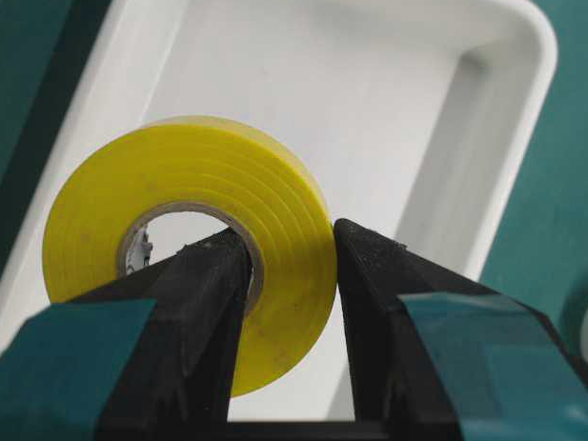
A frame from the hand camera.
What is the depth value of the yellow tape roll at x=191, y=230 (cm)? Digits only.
32.4

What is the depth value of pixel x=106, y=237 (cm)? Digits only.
14.2

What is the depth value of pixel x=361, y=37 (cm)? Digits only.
34.7

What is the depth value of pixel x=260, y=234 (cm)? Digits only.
14.4

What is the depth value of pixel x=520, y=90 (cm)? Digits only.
31.9

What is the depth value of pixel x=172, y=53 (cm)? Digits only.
34.2

